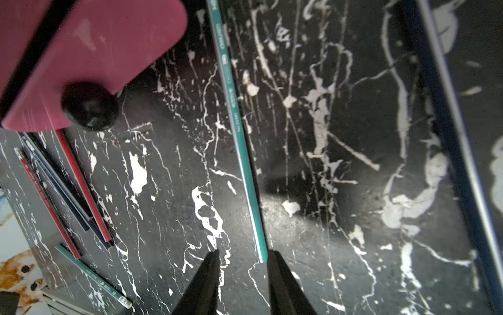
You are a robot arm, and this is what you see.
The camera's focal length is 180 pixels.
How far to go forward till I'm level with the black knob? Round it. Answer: around 0.05 m
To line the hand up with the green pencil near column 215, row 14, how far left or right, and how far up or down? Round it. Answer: left 0.02 m, then up 0.11 m
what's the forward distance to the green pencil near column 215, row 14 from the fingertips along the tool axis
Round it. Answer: around 0.07 m
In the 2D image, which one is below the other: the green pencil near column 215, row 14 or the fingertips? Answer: the fingertips
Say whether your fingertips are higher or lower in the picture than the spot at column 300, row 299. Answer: higher
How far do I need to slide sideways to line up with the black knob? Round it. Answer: left 0.10 m
